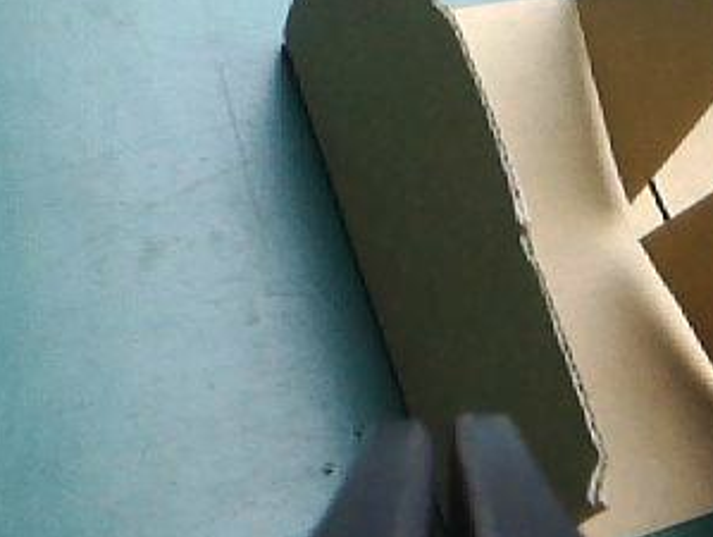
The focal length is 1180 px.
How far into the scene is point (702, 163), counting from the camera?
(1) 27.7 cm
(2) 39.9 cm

2

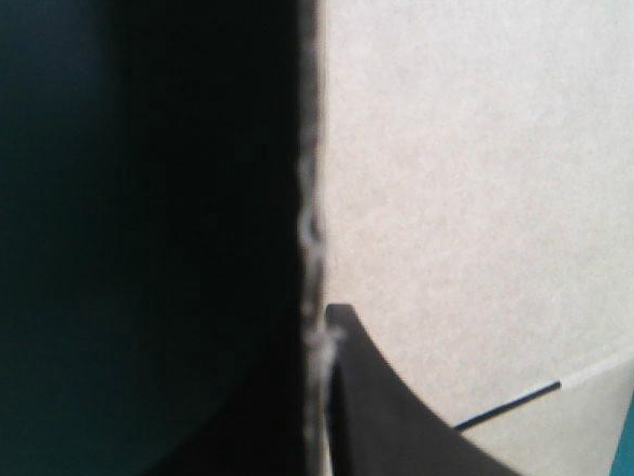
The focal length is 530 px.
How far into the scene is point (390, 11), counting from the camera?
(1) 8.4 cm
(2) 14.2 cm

2

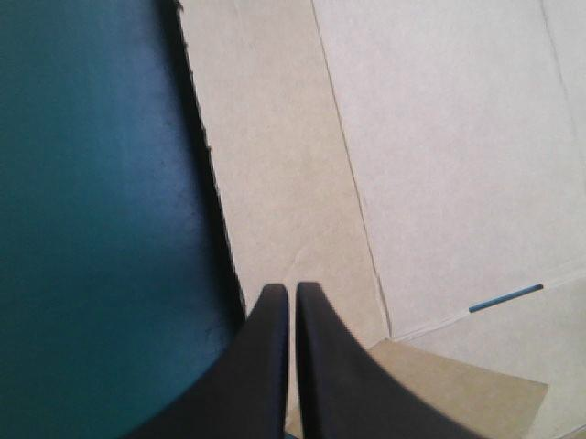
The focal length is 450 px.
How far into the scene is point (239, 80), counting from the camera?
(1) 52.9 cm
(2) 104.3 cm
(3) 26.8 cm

3

